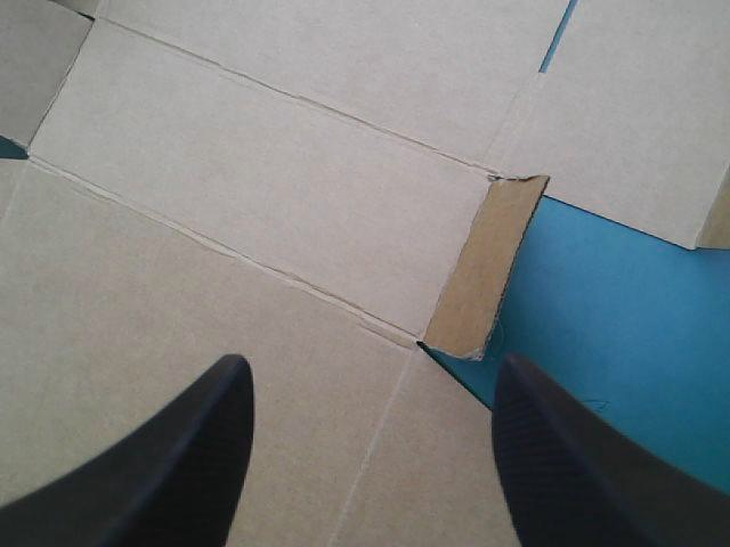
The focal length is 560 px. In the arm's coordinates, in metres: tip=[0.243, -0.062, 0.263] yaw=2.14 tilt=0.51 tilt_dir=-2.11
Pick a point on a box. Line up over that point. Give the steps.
Box: pixel (286, 205)
Spot straight below the gripper: (440, 345)
Gap right in the picture ≈ -0.094 m
Gap up in the picture ≈ 0.074 m
Picture right, in the arm's axes = (cos(yaw), sin(yaw)) = (cos(2.14), sin(2.14)) = (-0.539, 0.842)
Picture up, in the arm's axes = (-sin(yaw), cos(yaw)) = (-0.842, -0.539)
Move = gap right × picture right + gap up × picture up = -0.094 × (-0.539, 0.842) + 0.074 × (-0.842, -0.539) = (-0.012, -0.119) m
Target = tip + move = (0.243, -0.062) + (-0.012, -0.119) = (0.231, -0.181) m
Length of the move = √((-0.012)² + (-0.119)²) = 0.120 m
Lined up before the move (within 0.02 m)? 0.120 ≥ 0.02, so no
